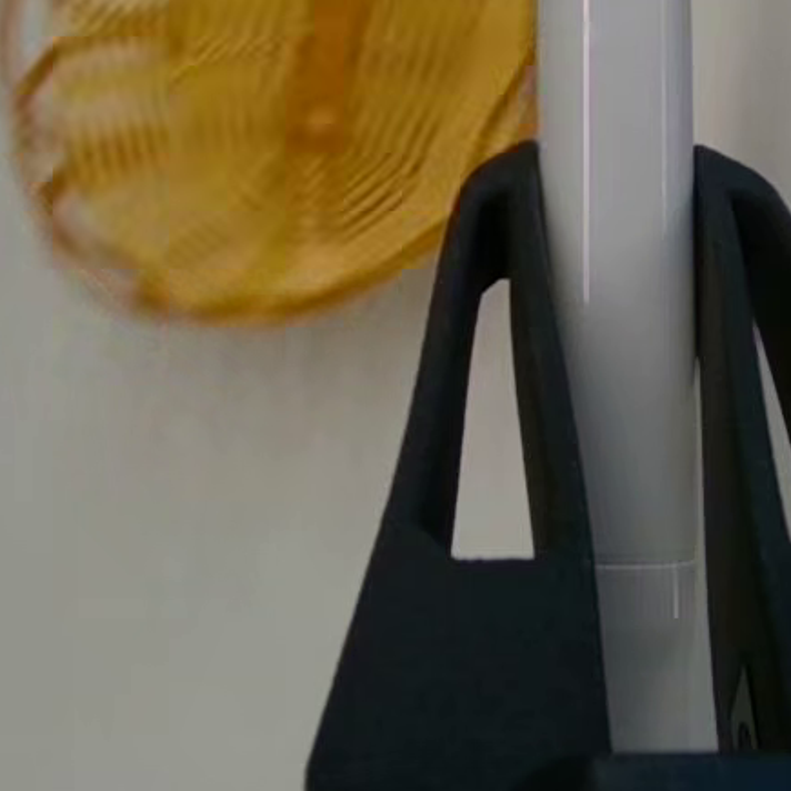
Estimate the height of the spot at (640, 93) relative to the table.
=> 14.9 centimetres
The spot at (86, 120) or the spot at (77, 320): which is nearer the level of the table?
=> The spot at (77, 320)
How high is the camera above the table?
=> 26.4 centimetres
